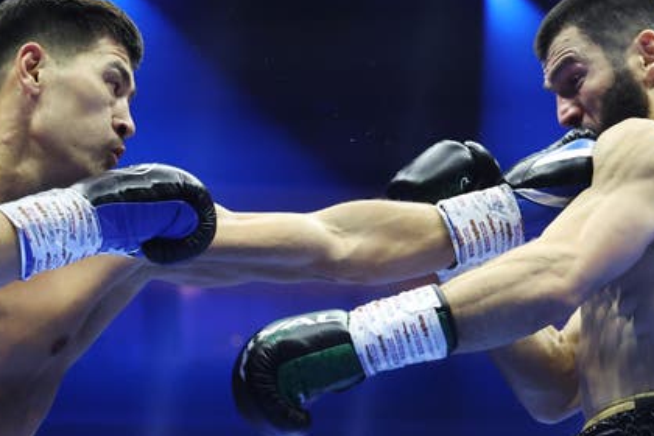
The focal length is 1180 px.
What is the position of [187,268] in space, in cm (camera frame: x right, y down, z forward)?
(-32, 12, 270)

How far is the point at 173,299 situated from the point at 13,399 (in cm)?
389

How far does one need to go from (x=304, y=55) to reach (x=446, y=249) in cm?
337

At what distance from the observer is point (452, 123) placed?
5.98 metres

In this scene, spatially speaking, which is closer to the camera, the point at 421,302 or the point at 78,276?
the point at 421,302

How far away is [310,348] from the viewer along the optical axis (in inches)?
76.7

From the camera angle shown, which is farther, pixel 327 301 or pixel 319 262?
pixel 327 301

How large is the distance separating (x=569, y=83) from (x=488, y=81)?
126 inches

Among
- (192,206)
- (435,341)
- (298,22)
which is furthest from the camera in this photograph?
(298,22)

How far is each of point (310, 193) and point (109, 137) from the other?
3.76m

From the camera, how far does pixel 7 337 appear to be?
234 cm

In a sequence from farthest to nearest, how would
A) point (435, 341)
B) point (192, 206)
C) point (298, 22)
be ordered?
1. point (298, 22)
2. point (192, 206)
3. point (435, 341)

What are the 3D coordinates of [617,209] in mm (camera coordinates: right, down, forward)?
(529, -16, 2161)

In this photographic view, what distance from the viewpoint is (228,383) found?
644cm

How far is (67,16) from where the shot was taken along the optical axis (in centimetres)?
262

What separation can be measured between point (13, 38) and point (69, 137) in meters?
0.32

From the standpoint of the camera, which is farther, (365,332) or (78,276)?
(78,276)

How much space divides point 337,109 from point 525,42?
989 millimetres

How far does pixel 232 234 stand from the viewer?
8.56ft

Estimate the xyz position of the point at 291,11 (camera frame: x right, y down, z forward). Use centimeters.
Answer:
(-17, -101, 576)

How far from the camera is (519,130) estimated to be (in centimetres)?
599

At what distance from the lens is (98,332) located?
8.56ft

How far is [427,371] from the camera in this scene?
6.38 meters
